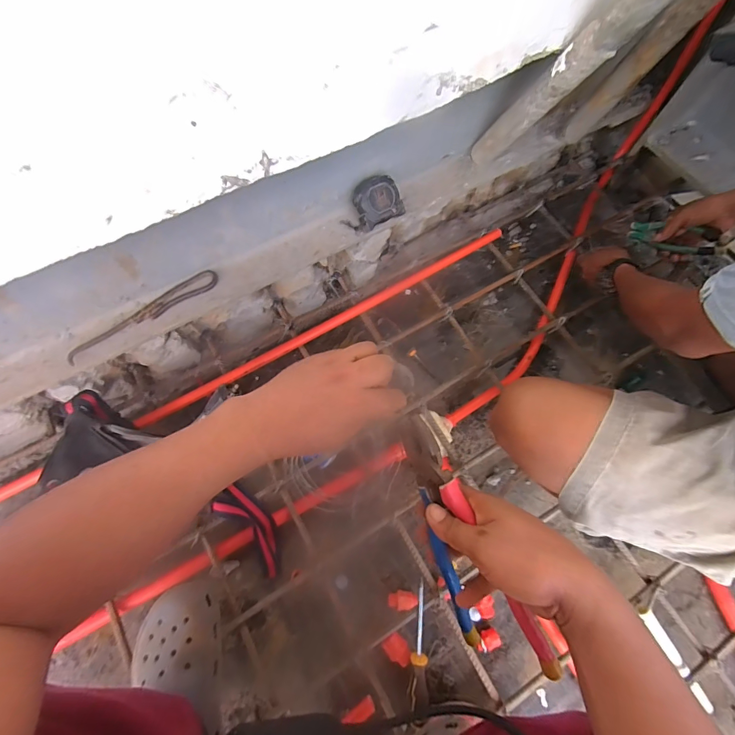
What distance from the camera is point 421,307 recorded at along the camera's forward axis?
0.90 m

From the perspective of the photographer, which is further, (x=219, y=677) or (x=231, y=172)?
(x=219, y=677)

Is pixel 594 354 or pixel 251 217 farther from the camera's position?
pixel 594 354

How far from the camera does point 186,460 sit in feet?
0.97

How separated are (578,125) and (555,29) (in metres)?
0.34

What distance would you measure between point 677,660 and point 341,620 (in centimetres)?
53.8

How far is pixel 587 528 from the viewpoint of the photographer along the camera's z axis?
0.50m

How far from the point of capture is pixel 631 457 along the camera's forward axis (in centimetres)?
44.6

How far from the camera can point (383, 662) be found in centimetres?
65.0

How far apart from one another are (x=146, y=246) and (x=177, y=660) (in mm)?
608

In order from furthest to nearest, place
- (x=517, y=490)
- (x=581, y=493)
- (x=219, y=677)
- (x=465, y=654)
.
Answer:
(x=517, y=490) → (x=465, y=654) → (x=219, y=677) → (x=581, y=493)

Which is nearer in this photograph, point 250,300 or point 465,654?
point 465,654

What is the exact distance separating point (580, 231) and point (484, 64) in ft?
2.04

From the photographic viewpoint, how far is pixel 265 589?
0.69m

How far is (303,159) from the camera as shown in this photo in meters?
0.46

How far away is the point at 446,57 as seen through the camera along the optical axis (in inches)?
17.57

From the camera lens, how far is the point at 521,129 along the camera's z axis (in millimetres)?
638

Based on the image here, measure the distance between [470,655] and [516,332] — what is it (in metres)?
0.64

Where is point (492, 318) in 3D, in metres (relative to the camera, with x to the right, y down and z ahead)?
(0.292, -0.115, 0.881)

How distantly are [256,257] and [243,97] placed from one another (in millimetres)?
354

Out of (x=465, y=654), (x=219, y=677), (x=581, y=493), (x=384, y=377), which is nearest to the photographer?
(x=384, y=377)

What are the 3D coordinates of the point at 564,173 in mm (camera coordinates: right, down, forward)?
(524, -516, 999)

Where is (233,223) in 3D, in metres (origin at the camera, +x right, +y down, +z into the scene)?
(-0.221, -0.237, 0.620)
